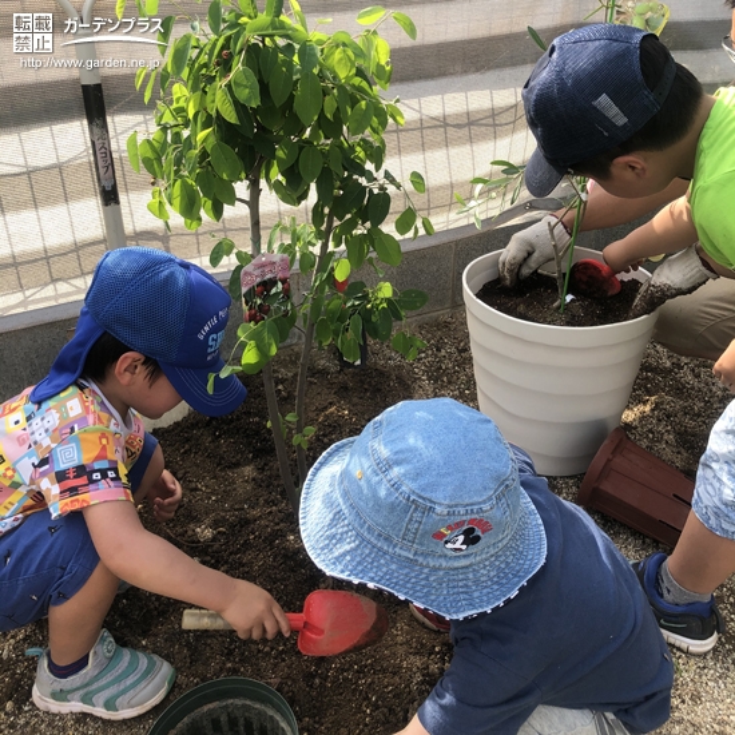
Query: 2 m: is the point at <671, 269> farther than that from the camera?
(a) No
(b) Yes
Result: a
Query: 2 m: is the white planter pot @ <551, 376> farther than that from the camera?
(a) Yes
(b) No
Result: b
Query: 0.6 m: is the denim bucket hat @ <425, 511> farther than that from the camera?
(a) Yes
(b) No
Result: a
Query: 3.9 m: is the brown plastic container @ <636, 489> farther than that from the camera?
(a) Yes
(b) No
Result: b
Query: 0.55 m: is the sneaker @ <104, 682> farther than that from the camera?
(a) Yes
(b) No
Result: a
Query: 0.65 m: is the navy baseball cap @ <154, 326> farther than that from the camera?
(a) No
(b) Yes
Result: b
